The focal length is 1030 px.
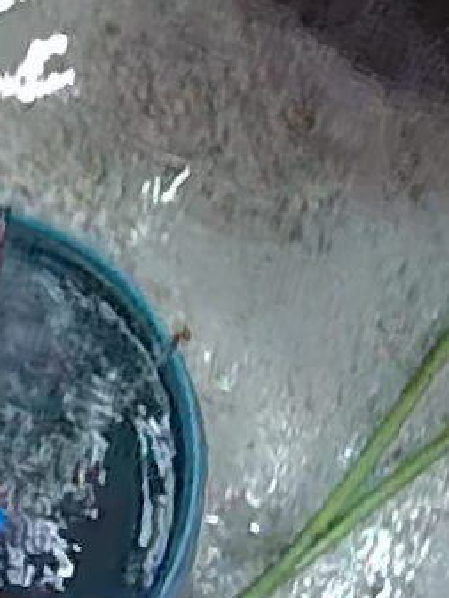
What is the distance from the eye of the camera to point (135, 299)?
62.9 centimetres

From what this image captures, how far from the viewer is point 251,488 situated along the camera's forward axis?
881 mm

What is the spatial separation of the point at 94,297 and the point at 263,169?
407 millimetres

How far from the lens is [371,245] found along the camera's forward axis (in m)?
0.965

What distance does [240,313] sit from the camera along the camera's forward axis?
95.2 centimetres

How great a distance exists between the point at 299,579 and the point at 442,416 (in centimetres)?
19.2

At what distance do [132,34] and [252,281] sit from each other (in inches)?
11.46

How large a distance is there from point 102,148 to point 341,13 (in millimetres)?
280

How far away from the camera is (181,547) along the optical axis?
63.9cm

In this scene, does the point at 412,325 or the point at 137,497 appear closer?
the point at 137,497

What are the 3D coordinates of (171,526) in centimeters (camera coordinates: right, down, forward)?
(-3.3, 13.9, 64.0)

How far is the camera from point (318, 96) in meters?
1.018

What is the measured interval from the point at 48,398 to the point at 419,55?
0.581 m

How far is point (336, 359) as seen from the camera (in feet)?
3.072

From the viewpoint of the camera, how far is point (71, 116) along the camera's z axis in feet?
3.313

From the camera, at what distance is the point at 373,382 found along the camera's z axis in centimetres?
92.7

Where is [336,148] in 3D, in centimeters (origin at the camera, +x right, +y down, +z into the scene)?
(10.9, -14.8, 99.7)

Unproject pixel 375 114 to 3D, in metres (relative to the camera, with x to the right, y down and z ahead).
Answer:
(0.149, -0.183, 1.009)

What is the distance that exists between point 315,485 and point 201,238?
254 millimetres
